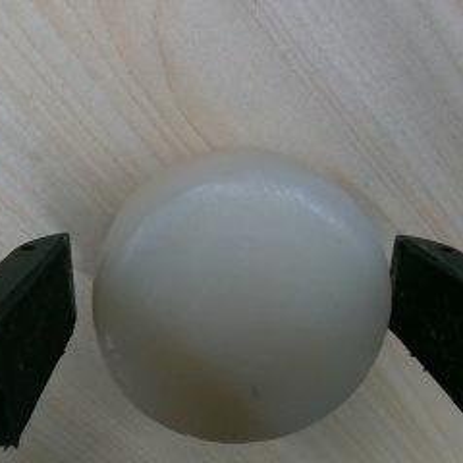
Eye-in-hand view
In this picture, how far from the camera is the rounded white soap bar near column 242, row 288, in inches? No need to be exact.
Roughly 3 in.
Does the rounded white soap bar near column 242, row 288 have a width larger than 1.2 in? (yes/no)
Yes.
